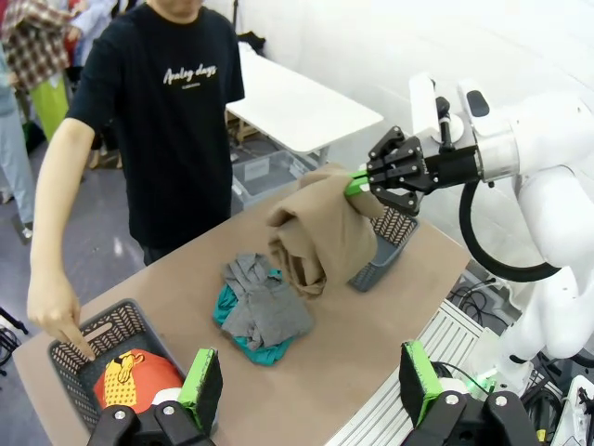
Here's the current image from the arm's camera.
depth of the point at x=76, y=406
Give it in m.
about 0.430m

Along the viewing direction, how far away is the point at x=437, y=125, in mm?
about 299mm

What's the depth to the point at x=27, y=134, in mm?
about 2352mm

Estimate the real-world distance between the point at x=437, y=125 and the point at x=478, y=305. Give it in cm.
about 201.2cm

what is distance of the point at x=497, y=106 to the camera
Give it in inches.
about 58.6in

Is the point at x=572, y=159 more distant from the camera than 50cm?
no

